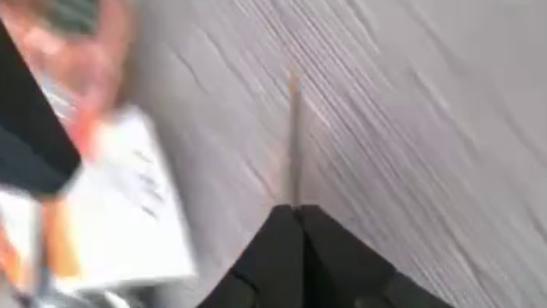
the point at x=357, y=50 distance to camera: 6.7 inches
measured depth of the point at x=132, y=0: 8.7 inches
the point at x=141, y=85 distance to camera: 8.6 inches
the point at x=349, y=122 / the point at x=339, y=186 distance: 0.9 inches
measured depth of the point at x=339, y=186: 6.7 inches
measured depth of the point at x=349, y=122: 6.7 inches
the point at x=335, y=121 z-depth: 6.8 inches
